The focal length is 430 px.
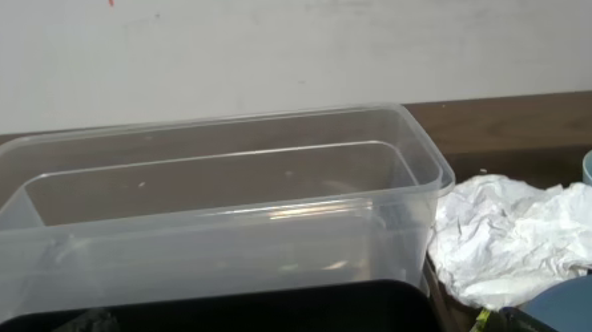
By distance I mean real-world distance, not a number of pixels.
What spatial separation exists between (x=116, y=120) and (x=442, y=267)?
48.2 centimetres

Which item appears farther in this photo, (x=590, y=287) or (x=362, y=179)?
(x=362, y=179)

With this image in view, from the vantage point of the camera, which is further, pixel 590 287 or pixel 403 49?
pixel 403 49

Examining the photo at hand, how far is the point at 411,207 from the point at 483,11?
1.327 ft

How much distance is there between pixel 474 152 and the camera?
47.8 cm

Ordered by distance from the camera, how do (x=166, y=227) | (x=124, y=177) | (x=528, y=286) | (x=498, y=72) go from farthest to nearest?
1. (x=498, y=72)
2. (x=124, y=177)
3. (x=528, y=286)
4. (x=166, y=227)

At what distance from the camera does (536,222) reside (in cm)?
31.6

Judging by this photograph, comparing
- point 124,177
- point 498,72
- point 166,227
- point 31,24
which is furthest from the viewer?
point 498,72

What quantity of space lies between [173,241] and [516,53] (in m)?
0.528

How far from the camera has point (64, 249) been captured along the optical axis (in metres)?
0.244

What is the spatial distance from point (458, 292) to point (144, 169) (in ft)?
0.868

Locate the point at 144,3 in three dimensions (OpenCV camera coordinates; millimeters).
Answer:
(-185, -199, 535)

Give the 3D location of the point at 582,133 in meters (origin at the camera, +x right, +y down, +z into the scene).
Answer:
(0.333, -0.038, 0.496)

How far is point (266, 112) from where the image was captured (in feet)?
1.993

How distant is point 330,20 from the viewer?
21.68 inches

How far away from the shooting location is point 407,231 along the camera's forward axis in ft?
0.886

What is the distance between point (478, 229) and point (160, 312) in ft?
0.783

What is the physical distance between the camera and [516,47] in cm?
57.2

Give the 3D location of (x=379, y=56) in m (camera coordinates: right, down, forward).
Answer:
(0.111, -0.145, 0.574)

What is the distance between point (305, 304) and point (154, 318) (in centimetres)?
9.4

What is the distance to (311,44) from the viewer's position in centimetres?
56.4

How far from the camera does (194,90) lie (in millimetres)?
589

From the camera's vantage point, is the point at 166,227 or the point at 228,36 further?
the point at 228,36
